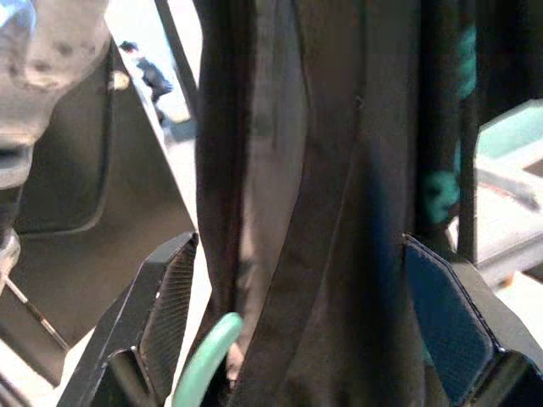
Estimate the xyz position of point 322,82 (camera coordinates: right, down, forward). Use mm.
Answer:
(16, -35, 106)

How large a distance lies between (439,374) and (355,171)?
0.06m

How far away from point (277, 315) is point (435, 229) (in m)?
0.06

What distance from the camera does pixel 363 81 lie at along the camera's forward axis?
0.10 meters

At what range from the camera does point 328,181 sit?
103mm

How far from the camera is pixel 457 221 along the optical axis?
0.11 metres

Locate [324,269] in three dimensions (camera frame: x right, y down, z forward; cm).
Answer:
(1.6, 2.2, 10.6)

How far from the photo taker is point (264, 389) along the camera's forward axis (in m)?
0.10

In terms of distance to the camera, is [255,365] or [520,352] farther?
[255,365]

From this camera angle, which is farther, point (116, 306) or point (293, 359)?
point (293, 359)

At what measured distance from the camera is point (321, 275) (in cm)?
10.6

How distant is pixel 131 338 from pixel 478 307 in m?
0.07

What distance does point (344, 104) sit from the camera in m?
0.10

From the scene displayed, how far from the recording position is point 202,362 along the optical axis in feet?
0.30

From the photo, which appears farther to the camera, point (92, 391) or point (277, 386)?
point (277, 386)

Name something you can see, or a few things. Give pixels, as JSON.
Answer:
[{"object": "teal curved plastic hanger", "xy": [204, 360]}]

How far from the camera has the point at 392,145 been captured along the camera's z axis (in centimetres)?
10.2

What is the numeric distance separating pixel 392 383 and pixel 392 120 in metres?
0.08
